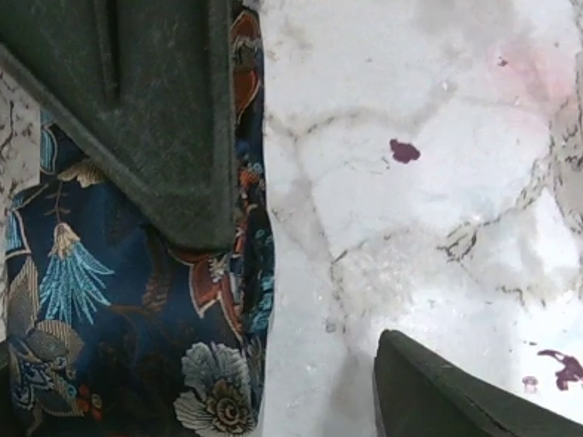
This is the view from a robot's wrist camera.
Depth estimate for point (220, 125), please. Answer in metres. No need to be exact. 0.12 metres.
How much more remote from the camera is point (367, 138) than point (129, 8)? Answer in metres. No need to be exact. 0.07 metres.
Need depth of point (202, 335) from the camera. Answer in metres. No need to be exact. 0.11 metres.
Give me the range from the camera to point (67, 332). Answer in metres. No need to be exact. 0.11 metres.
